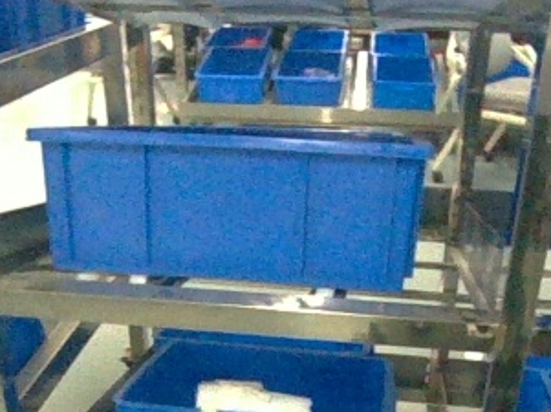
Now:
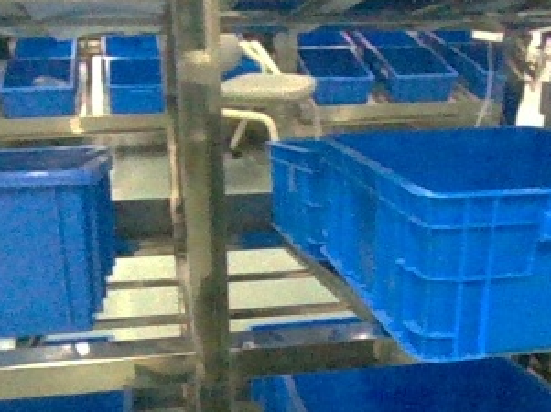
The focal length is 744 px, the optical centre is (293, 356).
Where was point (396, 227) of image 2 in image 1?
out of view
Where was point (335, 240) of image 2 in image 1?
out of view
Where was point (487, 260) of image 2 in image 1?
out of view
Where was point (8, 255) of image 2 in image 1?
[344, 215]
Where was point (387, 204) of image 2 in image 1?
out of view
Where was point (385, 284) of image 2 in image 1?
out of view
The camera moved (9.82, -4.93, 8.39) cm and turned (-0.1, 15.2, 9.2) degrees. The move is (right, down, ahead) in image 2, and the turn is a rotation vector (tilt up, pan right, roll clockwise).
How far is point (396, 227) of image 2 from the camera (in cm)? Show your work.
Same point in image 1: out of view, so can't triangulate
Estimated depth ≈ 72.6 cm
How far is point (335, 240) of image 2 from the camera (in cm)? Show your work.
Same point in image 1: out of view, so can't triangulate
Estimated depth ≈ 99.1 cm
